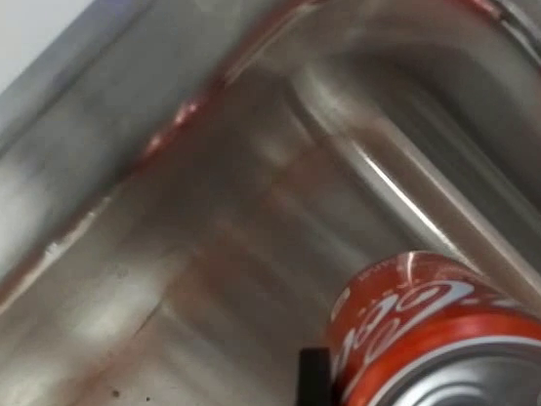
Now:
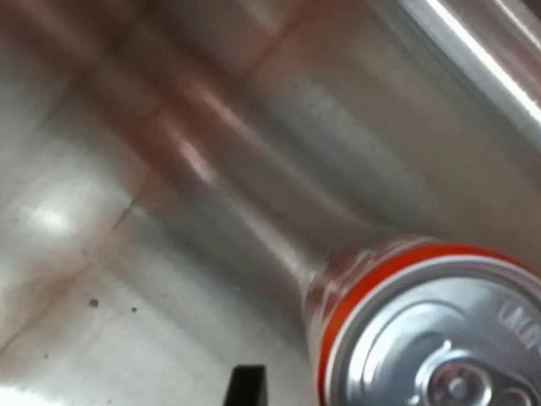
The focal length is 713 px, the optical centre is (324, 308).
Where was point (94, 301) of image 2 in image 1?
[116, 392]
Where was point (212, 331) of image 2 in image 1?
out of view
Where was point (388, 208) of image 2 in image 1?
hidden
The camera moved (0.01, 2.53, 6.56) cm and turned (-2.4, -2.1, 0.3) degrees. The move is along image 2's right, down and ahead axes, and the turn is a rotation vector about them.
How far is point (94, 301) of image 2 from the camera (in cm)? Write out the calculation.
Match in image 1: (116, 392)
Lens distortion: small
Without the rotation = (116, 392) rotated by (2.4, 2.1, -0.3) degrees = (145, 362)
Parallax in y = 362 - 301 = 61 px
Pixels from centre = 362 - 308 = 54 px
Depth = (focal length * move down - pixels from centre * move ahead) / parallax = (713 * 2.53 - 54 * 6.56) / 61 = (1803.89 - 354.24) / 61 = 1449.65 / 61 = 23.8 cm
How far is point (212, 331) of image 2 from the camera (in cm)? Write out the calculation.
Match in image 1: out of view, so can't triangulate
Depth: about 23.8 cm
